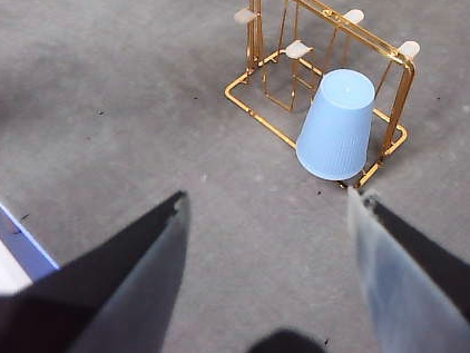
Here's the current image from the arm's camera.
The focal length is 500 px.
Q: Tell me which way, left or right, the TCP should go for the cup @ (333, 140).
A: right
Q: Does the TCP fall short of the cup @ (333, 140) after 800mm along its heading? Return a boolean.
A: false
